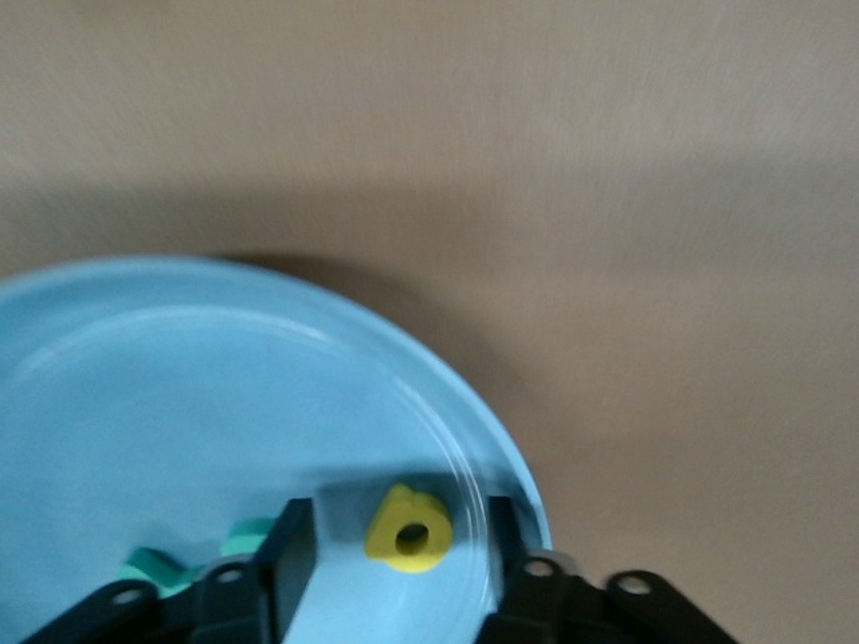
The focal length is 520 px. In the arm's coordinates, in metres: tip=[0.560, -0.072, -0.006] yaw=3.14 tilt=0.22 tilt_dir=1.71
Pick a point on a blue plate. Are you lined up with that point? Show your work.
Blue plate: at (183, 396)
Where the gripper would land: (401, 524)
Offset right in the image ~ -0.061 m
Offset up in the image ~ 0.046 m
Image right, in the arm's axes = (cos(yaw), sin(yaw)) = (cos(3.14), sin(3.14)) = (-1.000, 0.002)
Image up, in the arm's axes = (-sin(yaw), cos(yaw)) = (-0.002, -1.000)
Move = offset right * image right + offset up * image up = -0.061 * (-1.000, 0.002) + 0.046 * (-0.002, -1.000) = (0.061, -0.046) m
New position = tip + move = (0.560, -0.072) + (0.061, -0.046) = (0.621, -0.118) m
Length of the move = sqrt(0.061**2 + (-0.046)**2) = 0.076 m
Lined up (within 0.02 m)? 0.076 >= 0.02, so no
